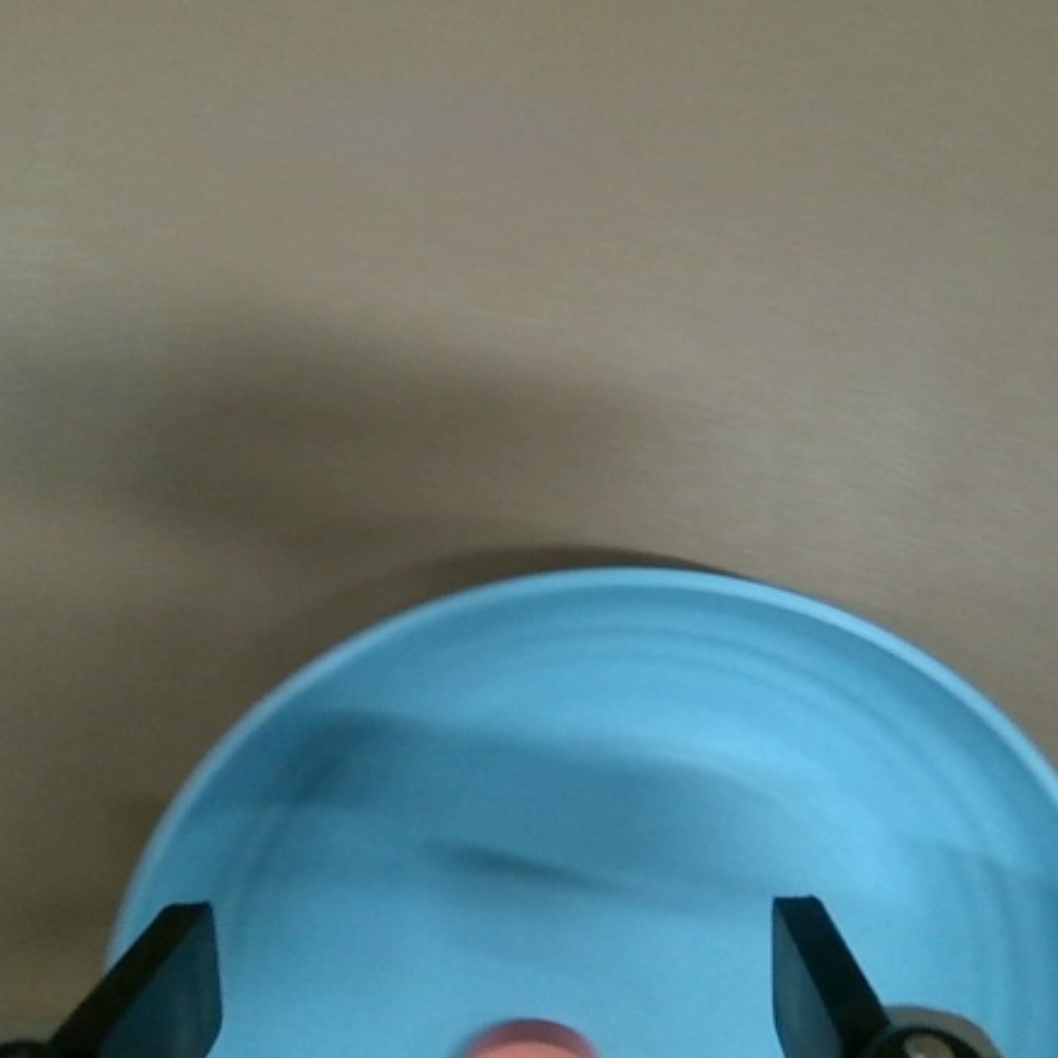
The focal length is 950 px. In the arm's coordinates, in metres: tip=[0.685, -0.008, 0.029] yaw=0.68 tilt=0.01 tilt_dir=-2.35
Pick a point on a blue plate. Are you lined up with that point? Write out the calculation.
Blue plate: at (539, 798)
Where the gripper would land: (507, 839)
Offset right in the image ≈ 0.007 m
Offset up in the image ≈ 0.010 m
Image right, in the arm's axes = (cos(yaw), sin(yaw)) = (cos(0.68), sin(0.68)) = (0.778, 0.629)
Image up, in the arm's axes = (-sin(yaw), cos(yaw)) = (-0.629, 0.778)
Move = offset right × image right + offset up × image up = 0.007 × (0.778, 0.629) + 0.010 × (-0.629, 0.778) = (-0.001, 0.012) m
New position = tip + move = (0.685, -0.008) + (-0.001, 0.012) = (0.684, 0.004) m
Distance to move = √((-0.001)² + 0.012²) = 0.012 m
Lined up (within 0.02 m)? 0.012 < 0.02, so yes
